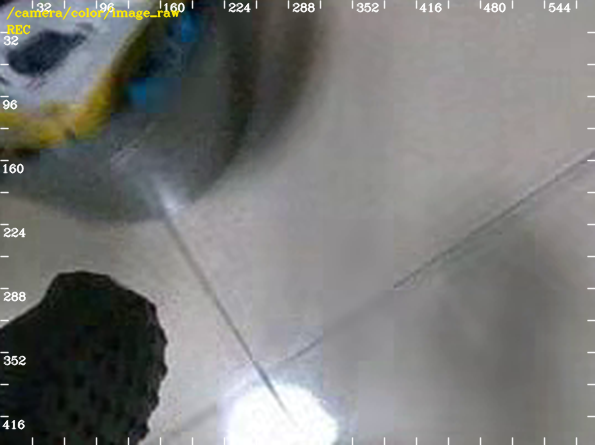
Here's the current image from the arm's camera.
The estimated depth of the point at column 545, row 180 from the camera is 63 cm.
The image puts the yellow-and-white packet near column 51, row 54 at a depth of 59 cm.
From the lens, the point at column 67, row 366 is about 9 cm away.
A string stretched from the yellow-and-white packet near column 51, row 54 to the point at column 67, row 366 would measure 54 cm.
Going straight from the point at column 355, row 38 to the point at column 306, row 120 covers 7 cm.
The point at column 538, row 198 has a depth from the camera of 63 cm.
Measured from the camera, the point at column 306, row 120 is 65 cm away.
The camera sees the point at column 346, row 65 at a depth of 66 cm.
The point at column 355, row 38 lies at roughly 66 cm from the camera.
